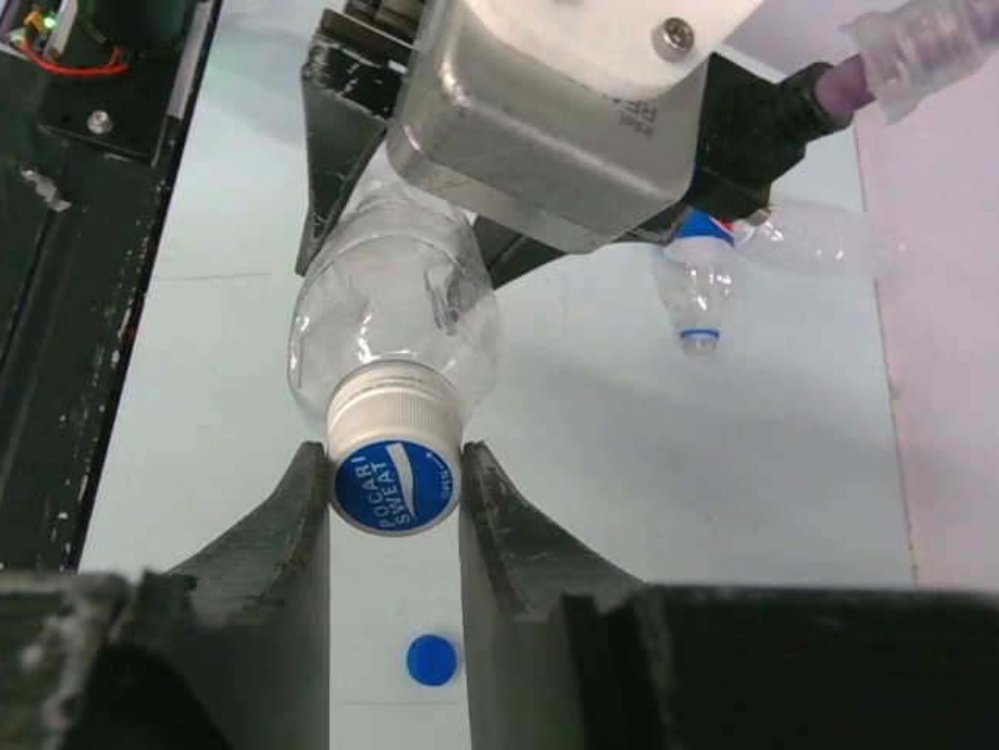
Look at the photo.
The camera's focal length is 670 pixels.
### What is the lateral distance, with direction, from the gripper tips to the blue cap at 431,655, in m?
0.019 meters right

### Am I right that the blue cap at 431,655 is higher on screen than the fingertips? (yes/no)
no

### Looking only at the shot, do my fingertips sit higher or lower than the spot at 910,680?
higher

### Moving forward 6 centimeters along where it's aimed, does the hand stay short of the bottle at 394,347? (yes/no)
no

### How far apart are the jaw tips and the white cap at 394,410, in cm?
around 1.8 centimeters

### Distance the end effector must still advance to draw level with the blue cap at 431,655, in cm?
around 5.0 centimeters

